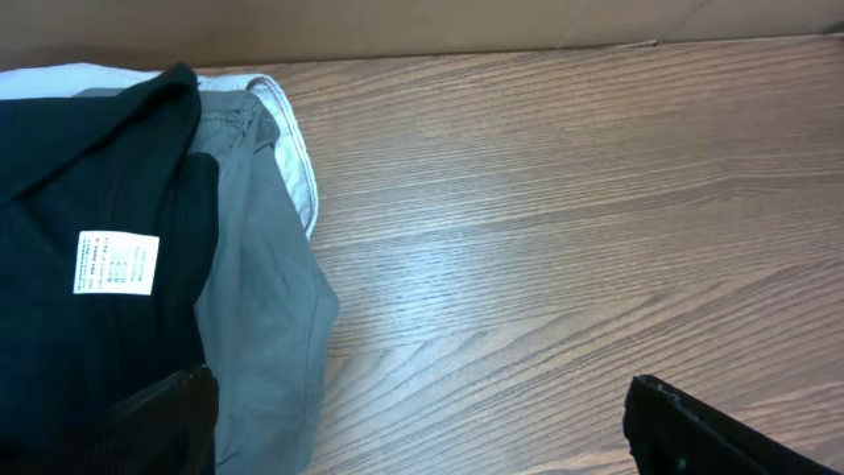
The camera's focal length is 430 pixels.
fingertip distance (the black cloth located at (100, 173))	0.19m
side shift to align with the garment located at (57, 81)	Left 0.24m
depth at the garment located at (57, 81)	0.28m
